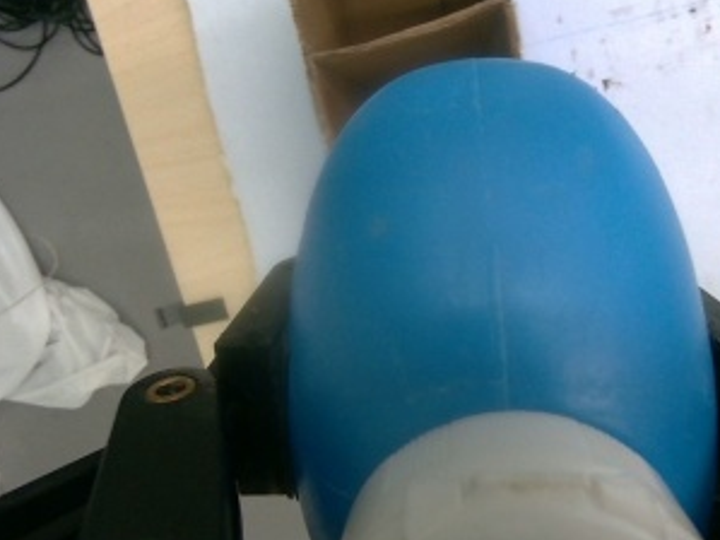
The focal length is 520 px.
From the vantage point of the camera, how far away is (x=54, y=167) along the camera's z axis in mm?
1179

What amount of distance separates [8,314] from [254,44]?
108.0 centimetres

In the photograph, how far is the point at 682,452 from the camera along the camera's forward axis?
0.063 m

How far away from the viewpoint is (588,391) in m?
0.061

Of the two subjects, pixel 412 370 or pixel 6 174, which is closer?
pixel 412 370

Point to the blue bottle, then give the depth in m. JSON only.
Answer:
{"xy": [497, 283], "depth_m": 0.065}

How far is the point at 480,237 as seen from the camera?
0.067 meters

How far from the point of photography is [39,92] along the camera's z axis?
1151mm

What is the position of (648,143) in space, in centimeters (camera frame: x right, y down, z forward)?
(21.7, -9.5, 37.0)

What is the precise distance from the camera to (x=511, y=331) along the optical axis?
0.063 m

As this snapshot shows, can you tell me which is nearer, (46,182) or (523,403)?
(523,403)

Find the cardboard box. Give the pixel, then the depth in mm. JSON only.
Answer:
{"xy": [415, 39], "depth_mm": 237}

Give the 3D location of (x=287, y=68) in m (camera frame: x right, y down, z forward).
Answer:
(-0.054, -0.155, 0.411)

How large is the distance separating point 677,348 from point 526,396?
0.90 inches

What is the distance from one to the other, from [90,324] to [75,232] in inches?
7.99

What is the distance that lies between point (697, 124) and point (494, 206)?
0.386m

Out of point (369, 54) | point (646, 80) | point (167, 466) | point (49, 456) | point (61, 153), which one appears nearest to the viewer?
point (167, 466)

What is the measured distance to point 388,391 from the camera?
2.61 inches

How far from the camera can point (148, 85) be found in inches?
17.61
